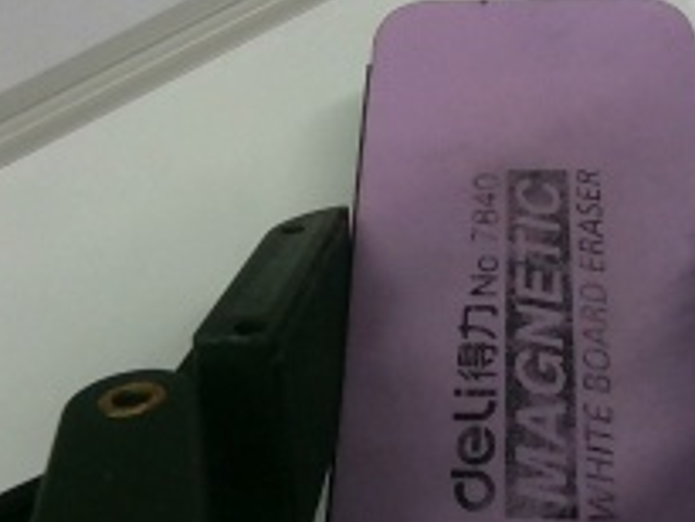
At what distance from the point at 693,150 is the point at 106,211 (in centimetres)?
11.2

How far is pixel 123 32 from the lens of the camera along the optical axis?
16.9 centimetres

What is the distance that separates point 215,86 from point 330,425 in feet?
0.319

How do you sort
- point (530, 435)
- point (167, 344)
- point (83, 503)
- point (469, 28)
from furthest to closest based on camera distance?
point (167, 344) > point (469, 28) > point (530, 435) > point (83, 503)

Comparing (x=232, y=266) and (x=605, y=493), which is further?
(x=232, y=266)

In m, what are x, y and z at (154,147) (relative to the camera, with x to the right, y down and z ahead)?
(-0.038, -0.023, 0.157)

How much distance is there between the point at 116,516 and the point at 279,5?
130 mm

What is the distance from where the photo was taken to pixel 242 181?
14.8cm

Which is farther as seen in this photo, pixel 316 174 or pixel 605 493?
pixel 316 174

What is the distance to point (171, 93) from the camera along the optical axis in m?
0.161

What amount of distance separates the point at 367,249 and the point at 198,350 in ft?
0.093

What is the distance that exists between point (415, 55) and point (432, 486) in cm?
5.8

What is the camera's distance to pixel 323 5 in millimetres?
160

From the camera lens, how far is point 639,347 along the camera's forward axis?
0.080 metres

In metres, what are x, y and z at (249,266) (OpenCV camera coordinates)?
(-0.011, 0.001, 0.085)

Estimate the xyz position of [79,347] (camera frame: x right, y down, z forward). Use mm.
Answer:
(-48, 16, 143)

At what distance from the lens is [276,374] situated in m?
0.070

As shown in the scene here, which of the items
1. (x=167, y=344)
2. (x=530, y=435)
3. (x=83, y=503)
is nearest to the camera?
(x=83, y=503)

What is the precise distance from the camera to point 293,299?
0.249 feet

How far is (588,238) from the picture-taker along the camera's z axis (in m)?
0.087

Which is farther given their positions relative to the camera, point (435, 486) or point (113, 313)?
point (113, 313)

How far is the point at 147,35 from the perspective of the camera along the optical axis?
16.8 centimetres
